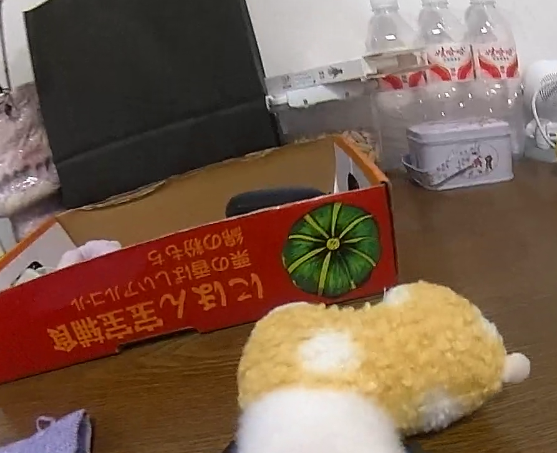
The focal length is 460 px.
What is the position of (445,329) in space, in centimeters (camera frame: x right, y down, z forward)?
(5.3, 3.2, 13.9)

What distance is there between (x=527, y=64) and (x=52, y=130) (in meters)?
0.57

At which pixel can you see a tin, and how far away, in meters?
(461, 154), 0.443 meters

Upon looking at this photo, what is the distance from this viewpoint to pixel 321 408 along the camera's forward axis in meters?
0.12

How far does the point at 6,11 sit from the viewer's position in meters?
0.54

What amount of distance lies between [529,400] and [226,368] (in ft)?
0.52

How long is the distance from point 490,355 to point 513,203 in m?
0.29

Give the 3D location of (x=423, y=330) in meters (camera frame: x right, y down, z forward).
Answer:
(0.046, 0.032, 0.139)

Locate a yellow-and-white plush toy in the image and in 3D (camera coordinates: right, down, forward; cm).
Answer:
(373, 353), at (2.9, 3.8, 13.4)

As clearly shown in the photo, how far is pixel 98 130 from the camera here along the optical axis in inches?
19.01

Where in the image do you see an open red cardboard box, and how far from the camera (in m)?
(174, 297), 0.278 m

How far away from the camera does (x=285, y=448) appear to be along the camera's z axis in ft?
0.34

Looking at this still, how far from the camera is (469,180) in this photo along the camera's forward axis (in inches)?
17.83

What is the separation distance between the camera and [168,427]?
210mm

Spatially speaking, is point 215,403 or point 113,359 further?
point 113,359

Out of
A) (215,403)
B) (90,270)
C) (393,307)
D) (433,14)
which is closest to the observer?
(393,307)

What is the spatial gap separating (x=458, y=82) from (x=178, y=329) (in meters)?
0.42

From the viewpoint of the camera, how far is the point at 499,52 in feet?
1.59

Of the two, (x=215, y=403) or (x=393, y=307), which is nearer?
(x=393, y=307)

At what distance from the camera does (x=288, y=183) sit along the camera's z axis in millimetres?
481
